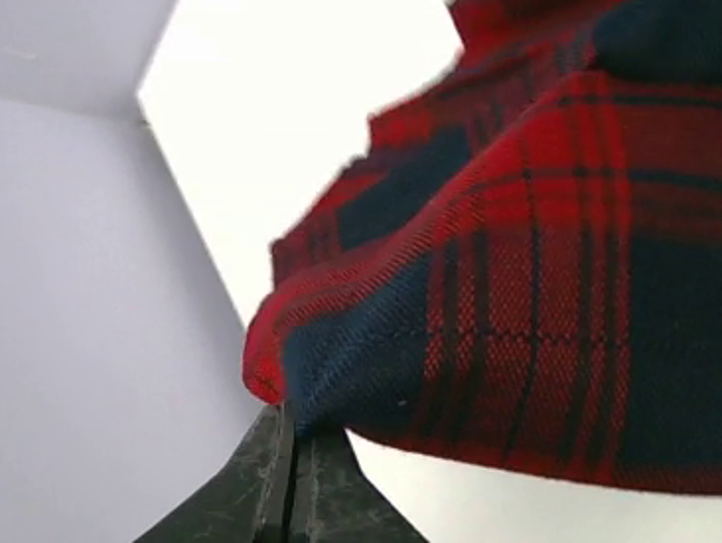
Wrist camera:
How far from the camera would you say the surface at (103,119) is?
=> 27.7 in.
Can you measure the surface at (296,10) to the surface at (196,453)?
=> 12.0 in.
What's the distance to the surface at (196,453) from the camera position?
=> 19.1 in.
